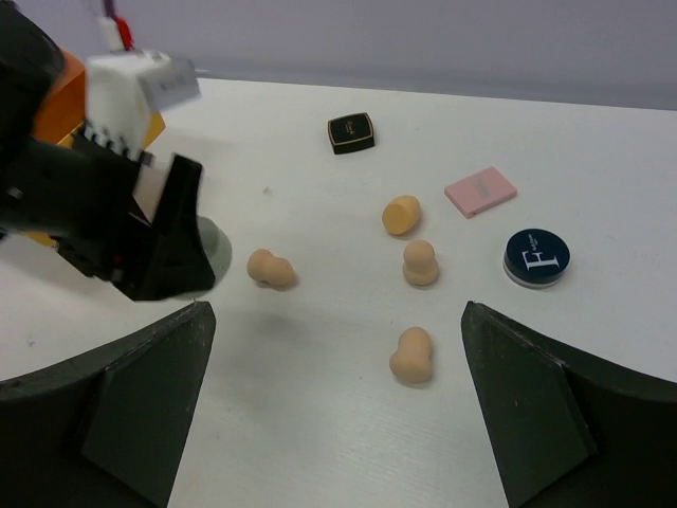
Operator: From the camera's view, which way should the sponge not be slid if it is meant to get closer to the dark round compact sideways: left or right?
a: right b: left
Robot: b
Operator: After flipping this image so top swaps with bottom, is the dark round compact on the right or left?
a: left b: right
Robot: b
